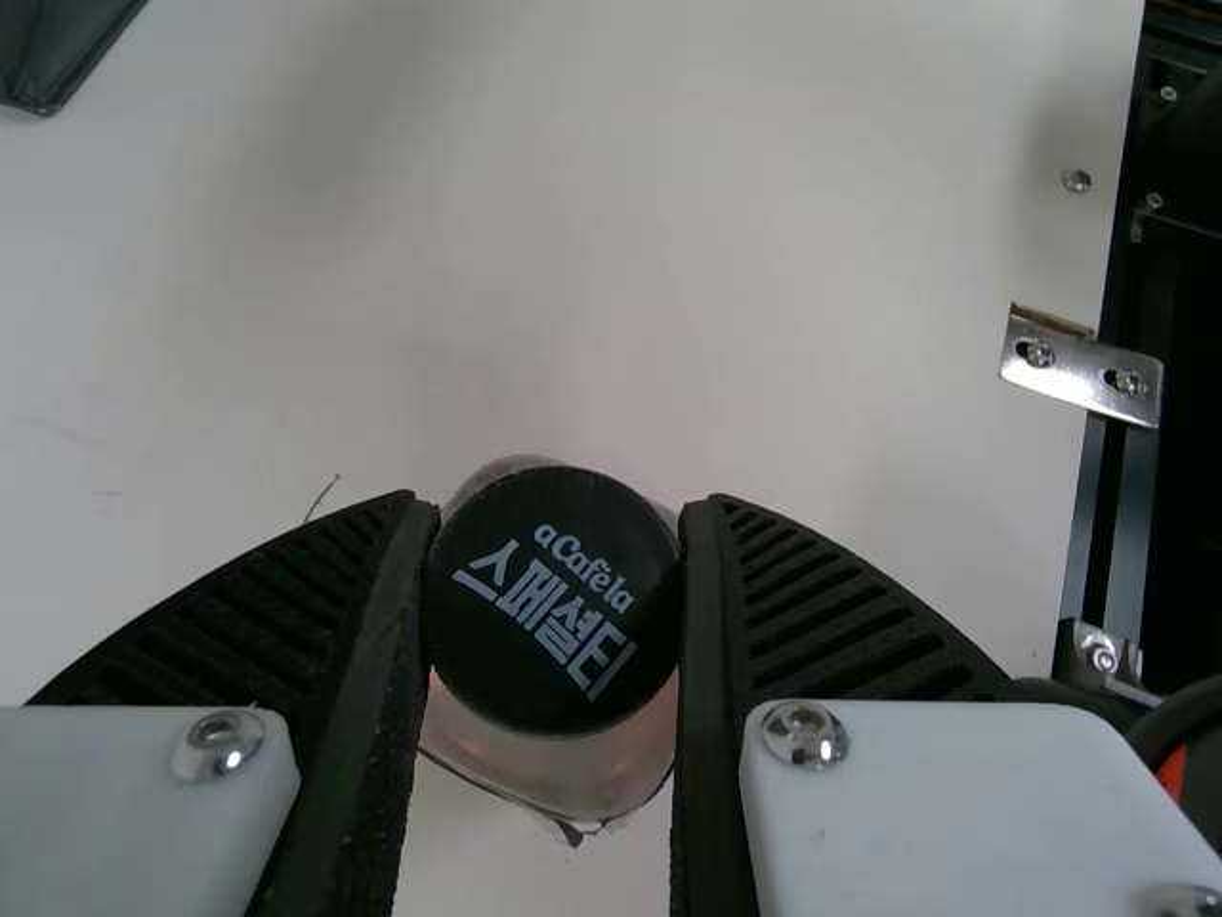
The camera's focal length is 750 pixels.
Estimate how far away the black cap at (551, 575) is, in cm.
10.7
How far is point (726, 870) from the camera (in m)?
0.063
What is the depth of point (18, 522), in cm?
26.8
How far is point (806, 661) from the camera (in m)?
0.086
